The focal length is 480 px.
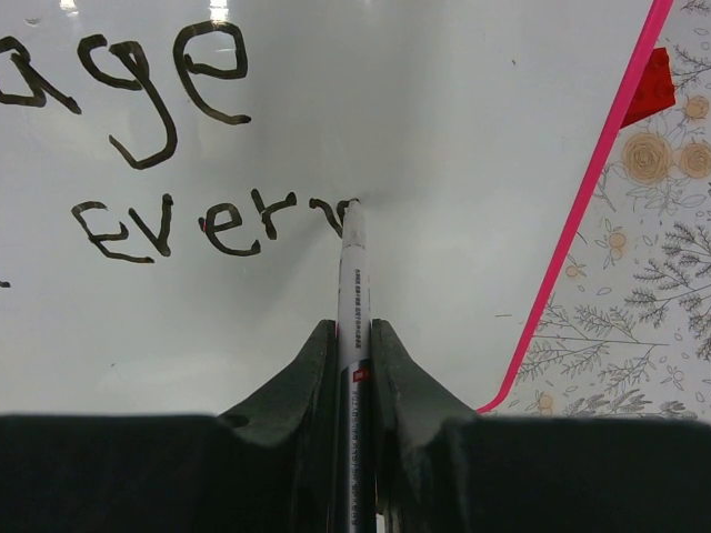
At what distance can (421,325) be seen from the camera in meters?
0.244

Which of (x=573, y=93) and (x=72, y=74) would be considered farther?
(x=573, y=93)

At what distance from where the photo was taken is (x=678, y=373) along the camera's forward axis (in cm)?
35.8

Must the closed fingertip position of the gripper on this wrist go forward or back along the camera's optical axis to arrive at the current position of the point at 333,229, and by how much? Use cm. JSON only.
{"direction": "forward", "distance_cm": 4.5}

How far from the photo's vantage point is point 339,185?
0.179 m

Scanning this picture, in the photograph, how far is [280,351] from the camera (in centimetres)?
24.6

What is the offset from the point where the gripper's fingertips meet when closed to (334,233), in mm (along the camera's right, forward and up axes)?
(-8, 46, 33)

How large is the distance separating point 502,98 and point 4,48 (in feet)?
0.496

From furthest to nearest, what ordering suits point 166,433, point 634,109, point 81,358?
point 634,109 > point 81,358 > point 166,433

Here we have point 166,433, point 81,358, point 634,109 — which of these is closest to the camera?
point 166,433

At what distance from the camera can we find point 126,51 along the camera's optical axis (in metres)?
0.139

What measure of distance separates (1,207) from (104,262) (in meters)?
0.039

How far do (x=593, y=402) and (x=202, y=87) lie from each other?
34.0cm

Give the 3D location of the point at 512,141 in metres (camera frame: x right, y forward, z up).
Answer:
(0.057, 0.175, 0.045)

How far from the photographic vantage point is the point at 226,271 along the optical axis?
0.665 feet

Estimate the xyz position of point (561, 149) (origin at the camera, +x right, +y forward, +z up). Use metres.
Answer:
(0.077, 0.180, 0.044)

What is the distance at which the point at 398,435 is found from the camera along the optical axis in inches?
2.55

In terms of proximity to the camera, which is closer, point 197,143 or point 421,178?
point 197,143

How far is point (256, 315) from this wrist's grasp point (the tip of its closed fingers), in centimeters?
8.9

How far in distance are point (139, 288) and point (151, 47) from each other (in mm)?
103

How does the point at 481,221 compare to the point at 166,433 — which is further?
the point at 481,221

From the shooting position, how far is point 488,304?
239mm

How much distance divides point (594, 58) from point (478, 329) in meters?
0.140

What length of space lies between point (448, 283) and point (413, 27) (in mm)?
116

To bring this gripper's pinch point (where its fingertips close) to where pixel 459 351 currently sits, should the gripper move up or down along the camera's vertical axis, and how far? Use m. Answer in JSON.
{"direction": "down", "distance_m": 0.027}

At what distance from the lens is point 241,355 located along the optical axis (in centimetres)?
24.5

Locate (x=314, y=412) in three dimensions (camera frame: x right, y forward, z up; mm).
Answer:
(-7, 79, -24)
